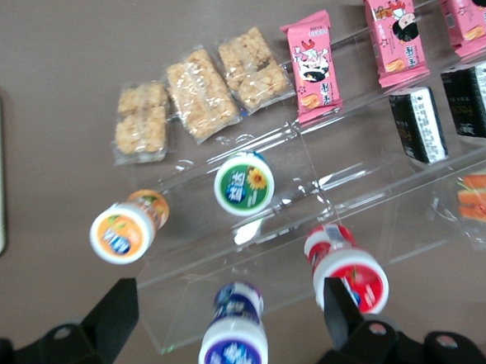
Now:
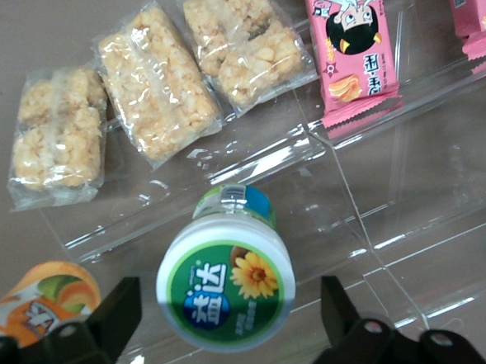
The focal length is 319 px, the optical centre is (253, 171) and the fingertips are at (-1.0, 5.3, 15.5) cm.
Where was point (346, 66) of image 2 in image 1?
[311, 88]
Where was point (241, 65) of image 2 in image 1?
[252, 86]
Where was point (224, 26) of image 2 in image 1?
[243, 62]
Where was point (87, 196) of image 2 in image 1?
[159, 158]
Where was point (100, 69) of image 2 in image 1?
[165, 83]
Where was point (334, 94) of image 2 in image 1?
[304, 104]
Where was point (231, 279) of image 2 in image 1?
[246, 180]
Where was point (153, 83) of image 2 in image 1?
[199, 93]
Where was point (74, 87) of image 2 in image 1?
[152, 94]
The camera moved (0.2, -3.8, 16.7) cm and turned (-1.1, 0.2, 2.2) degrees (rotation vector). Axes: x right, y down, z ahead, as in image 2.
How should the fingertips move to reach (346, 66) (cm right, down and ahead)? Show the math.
Same point in image 1: (311, 88)
Lens distortion: small
Corrected for the turn = (311, 88) rotated by (1.1, -0.2, -2.2) degrees = (307, 79)
Disparity in x = 307 - 346 = -39 px
Pixels from centre = 307 - 253 = 54 px
Depth = (focal length · move right - pixels from centre · move ahead) / disparity = (319 · 0.2 - 54 · 16.7) / (-39) = (63.8 - 901.8) / (-39) = -838 / (-39) = 21.5 cm
Right of the camera = (x - centre x) · depth / focal length = (346 - 253) · 21.5 / 319 = 6.3 cm
Down from the camera = (y - centre y) · depth / focal length = (66 - 171) · 21.5 / 319 = -7.1 cm
From the fingertips = (right, down, depth) - fingertips = (6.3, -7.1, 21.5) - (-1.0, 5.3, 15.5) = (7.3, -12.4, 6.0) cm
Between the fingers? no
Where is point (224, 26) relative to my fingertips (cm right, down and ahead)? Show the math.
Same point in image 1: (243, 62)
Lens distortion: small
Corrected for the turn = (243, 62) rotated by (1.1, -0.2, -2.2) degrees = (237, 56)
Disparity in y = 56 - 26 = 30 px
Pixels from centre = 56 - 171 = -115 px
Depth = (focal length · move down - pixels from centre · move ahead) / disparity = (319 · (-3.8) - (-115) · 16.7) / 30 = (-1212.2 - (-1920.5)) / 30 = 708.3 / 30 = 23.6 cm
Right of the camera = (x - centre x) · depth / focal length = (224 - 253) · 23.6 / 319 = -2.1 cm
Down from the camera = (y - centre y) · depth / focal length = (26 - 171) · 23.6 / 319 = -10.7 cm
From the fingertips = (right, down, depth) - fingertips = (-2.1, -10.7, 23.6) - (-1.0, 5.3, 15.5) = (-1.1, -16.0, 8.1) cm
Between the fingers? no
